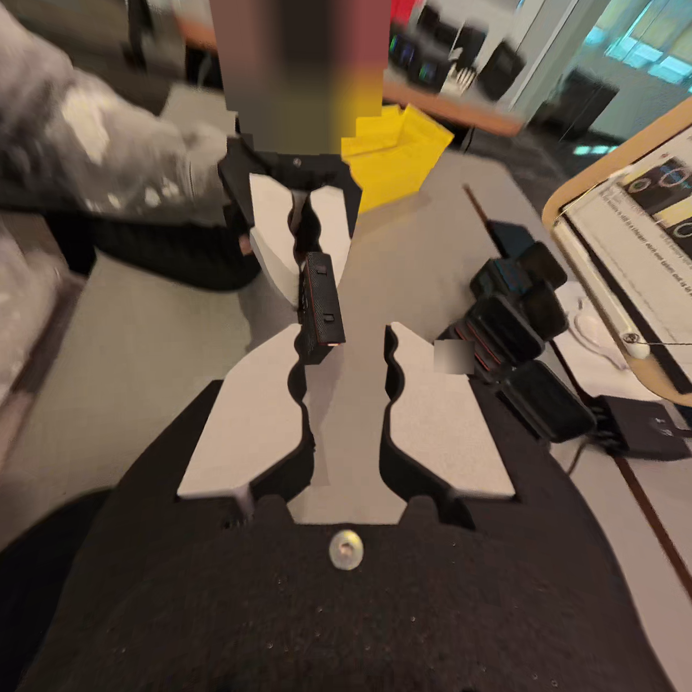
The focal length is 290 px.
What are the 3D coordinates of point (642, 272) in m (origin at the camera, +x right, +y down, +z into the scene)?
(0.327, -0.081, 0.319)

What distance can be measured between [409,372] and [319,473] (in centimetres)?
19.5

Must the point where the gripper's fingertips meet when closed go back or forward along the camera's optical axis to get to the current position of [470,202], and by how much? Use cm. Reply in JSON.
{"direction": "forward", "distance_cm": 45.9}

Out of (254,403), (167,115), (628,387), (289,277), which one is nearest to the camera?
(254,403)

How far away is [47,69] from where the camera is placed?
0.257 metres

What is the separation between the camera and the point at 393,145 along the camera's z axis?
545mm

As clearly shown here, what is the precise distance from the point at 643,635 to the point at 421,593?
0.034 metres

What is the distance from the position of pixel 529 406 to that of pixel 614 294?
0.579ft

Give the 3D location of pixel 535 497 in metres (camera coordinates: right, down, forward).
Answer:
(0.040, 0.032, 0.061)

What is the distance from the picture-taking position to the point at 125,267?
314 mm

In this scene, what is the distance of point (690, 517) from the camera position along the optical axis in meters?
0.332

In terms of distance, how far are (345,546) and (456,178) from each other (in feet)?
2.491

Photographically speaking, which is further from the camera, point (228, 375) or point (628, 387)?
point (628, 387)

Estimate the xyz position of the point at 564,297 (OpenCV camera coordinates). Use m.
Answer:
(0.372, -0.083, 0.495)

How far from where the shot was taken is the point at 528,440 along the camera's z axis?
2.88 inches

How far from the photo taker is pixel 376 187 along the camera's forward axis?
17.56 inches

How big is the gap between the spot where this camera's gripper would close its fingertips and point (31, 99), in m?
0.363

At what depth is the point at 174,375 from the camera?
0.268 meters

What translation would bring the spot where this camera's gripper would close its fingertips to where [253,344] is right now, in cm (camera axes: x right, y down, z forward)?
(-9.7, 0.7, 16.1)

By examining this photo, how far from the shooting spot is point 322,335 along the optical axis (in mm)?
146

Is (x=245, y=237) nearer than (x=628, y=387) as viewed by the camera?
Yes

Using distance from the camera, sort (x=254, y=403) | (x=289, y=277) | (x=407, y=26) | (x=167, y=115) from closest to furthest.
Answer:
(x=254, y=403), (x=289, y=277), (x=167, y=115), (x=407, y=26)

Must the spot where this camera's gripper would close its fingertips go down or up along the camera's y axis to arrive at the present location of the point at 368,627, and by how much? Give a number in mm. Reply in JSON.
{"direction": "down", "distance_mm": 49}

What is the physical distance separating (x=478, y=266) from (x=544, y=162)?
138.93 inches

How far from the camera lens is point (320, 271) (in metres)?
0.161

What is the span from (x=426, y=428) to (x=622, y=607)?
4.3cm
